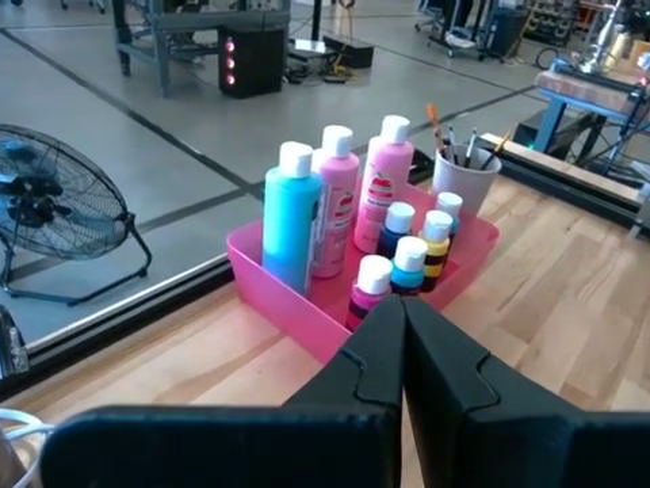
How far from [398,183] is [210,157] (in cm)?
232.3

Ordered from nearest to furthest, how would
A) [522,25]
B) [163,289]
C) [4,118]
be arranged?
[163,289] → [4,118] → [522,25]

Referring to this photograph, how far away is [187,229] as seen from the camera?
2.021m

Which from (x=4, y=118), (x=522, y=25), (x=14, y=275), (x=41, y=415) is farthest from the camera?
(x=522, y=25)

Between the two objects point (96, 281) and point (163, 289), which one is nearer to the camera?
point (163, 289)

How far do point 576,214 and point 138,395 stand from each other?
66.4 centimetres

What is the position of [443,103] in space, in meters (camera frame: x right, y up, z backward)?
(1.122, 1.324, -4.067)

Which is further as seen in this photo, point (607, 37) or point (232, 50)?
point (232, 50)

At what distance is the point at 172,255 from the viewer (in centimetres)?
185.4

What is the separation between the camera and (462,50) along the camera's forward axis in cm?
561.9

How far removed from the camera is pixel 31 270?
1.699 m

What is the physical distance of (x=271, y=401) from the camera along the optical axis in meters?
0.359

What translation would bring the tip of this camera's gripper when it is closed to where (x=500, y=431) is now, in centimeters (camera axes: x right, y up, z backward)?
(0.1, -0.1, 6.0)

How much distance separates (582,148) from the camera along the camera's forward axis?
247.0 centimetres

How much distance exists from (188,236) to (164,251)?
13.7 centimetres

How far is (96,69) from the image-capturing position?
147.54 inches

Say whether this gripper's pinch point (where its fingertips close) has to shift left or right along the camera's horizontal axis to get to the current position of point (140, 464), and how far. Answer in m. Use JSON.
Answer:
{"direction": "left", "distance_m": 0.034}

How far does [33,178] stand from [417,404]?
62.02 inches

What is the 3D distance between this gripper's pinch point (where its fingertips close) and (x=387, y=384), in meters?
0.045

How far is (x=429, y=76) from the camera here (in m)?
4.810

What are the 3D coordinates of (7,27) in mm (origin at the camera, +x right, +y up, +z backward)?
(-2994, 2046, -4386)

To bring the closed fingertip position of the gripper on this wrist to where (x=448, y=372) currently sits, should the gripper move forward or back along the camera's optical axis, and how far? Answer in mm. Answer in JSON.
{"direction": "back", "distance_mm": 41}

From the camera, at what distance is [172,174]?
2.433 meters

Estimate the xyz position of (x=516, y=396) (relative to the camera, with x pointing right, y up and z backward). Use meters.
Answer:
(0.027, -0.021, -0.059)

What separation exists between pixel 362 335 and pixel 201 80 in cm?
414.3

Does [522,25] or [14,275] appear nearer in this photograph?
[14,275]

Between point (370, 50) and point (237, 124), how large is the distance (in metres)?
2.212
